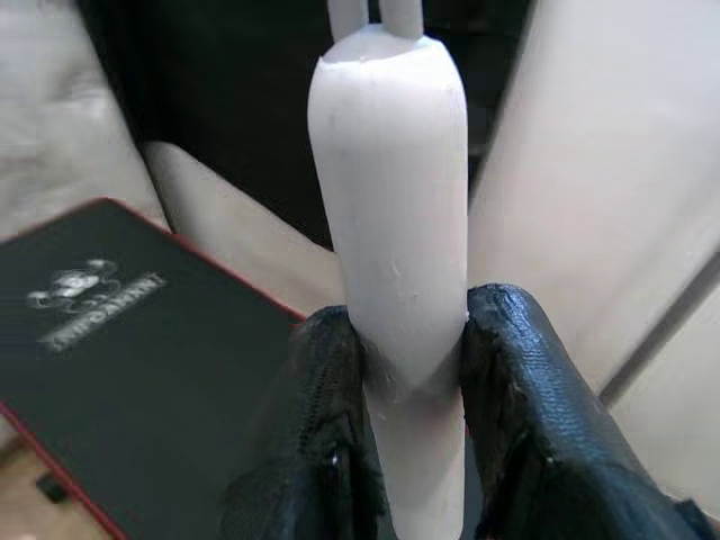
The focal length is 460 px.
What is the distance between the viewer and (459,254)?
0.249 ft

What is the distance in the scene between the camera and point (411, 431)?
9.4 cm

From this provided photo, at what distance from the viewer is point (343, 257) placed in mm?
76

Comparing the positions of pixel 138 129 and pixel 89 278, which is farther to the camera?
pixel 138 129

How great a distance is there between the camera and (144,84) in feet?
2.76

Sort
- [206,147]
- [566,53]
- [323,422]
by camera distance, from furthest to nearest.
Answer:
1. [206,147]
2. [566,53]
3. [323,422]

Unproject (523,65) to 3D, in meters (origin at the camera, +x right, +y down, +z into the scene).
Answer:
(0.190, -0.232, 0.526)

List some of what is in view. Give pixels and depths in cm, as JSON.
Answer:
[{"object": "white broom handle", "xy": [392, 192], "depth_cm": 6.6}]

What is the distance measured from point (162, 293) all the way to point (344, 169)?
1.889 feet

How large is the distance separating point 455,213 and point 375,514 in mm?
47

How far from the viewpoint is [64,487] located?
41.9 cm

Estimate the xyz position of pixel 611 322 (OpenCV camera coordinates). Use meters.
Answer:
(0.374, 0.085, 0.675)

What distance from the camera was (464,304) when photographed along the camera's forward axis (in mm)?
81

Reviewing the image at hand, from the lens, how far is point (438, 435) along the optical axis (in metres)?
0.10

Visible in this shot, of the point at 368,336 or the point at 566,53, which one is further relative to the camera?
the point at 566,53

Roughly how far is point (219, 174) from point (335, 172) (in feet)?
2.81

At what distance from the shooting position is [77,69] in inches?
31.48

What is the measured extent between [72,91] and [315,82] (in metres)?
0.93
